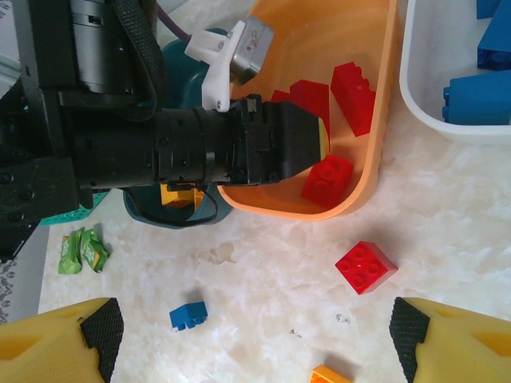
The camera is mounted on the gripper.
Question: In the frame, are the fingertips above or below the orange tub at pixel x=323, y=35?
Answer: Below.

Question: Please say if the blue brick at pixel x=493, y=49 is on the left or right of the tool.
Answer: Right.

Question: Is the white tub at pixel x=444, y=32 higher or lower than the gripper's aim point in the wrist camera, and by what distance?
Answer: Up by 8.3 cm.

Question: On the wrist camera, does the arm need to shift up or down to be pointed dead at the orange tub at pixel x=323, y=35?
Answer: Up.

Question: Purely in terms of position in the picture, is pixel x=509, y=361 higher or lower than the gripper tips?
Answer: Lower.

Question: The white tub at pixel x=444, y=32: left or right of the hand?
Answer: Right.

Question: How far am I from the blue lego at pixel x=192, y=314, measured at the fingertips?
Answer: 31.1 cm.

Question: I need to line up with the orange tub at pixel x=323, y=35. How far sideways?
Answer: Right by 7.8 cm.

